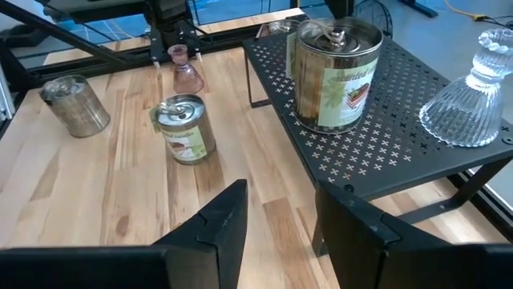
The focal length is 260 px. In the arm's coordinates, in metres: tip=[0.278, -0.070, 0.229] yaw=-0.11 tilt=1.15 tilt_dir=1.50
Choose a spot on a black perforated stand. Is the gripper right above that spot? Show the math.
Black perforated stand: at (378, 160)
Where the gripper would land: below the picture
Gap right in the picture ≈ 0.092 m
Gap up in the picture ≈ 0.099 m
Picture right, in the arm's axes = (cos(yaw), sin(yaw)) = (cos(-0.11), sin(-0.11)) = (0.994, -0.110)
Picture up, in the arm's axes = (-sin(yaw), cos(yaw)) = (0.110, 0.994)
Move = gap right × picture right + gap up × picture up = 0.092 × (0.994, -0.110) + 0.099 × (0.110, 0.994) = (0.102, 0.088) m
Target = tip + move = (0.278, -0.070) + (0.102, 0.088) = (0.380, 0.018) m
Distance to move = √(0.102² + 0.088²) = 0.135 m
Lined up (within 0.02 m)? 0.135 ≥ 0.02, so no
